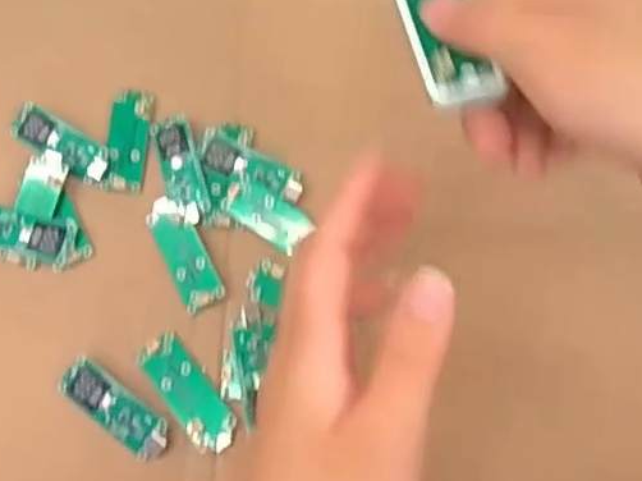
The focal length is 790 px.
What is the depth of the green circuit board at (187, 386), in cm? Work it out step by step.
Endpoints: (153, 343), (227, 448)
Real size ≈ 5.3 cm
Apparent size = √((227 - 153)² + (448 - 343)²) = 128 px
Distance from the camera = focal length · real size / apparent size = 790 · 5.3 / 128 = 32.7 cm
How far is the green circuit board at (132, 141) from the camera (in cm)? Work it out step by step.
Endpoints: (135, 90), (120, 191)
Real size ≈ 4.7 cm
Apparent size = √((135 - 120)² + (191 - 90)²) = 102 px
Distance from the camera = focal length · real size / apparent size = 790 · 4.7 / 102 = 36.4 cm
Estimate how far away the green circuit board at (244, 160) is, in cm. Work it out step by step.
Endpoints: (203, 173), (301, 173)
Real size ≈ 4.4 cm
Apparent size = 301 - 203 = 98 px
Distance from the camera = focal length · real size / apparent size = 790 · 4.4 / 98 = 35.5 cm
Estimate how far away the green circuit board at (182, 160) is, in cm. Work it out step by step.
Endpoints: (174, 116), (202, 217)
Real size ≈ 4.8 cm
Apparent size = √((202 - 174)² + (217 - 116)²) = 105 px
Distance from the camera = focal length · real size / apparent size = 790 · 4.8 / 105 = 36.1 cm
